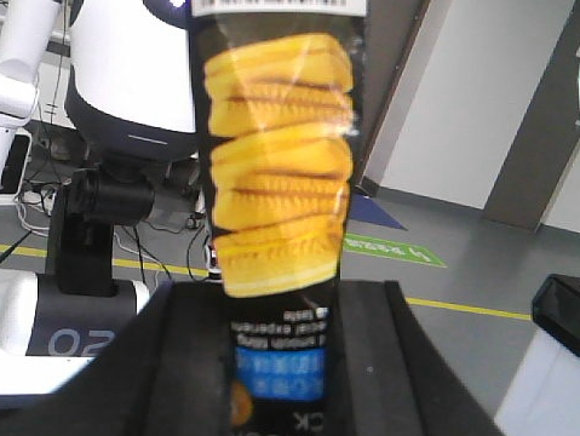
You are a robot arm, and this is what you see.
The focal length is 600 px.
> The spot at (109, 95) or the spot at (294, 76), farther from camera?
the spot at (109, 95)
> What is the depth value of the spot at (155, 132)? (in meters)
1.076 m
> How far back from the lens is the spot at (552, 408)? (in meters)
0.977 m
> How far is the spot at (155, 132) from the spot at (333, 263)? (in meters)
1.028 m
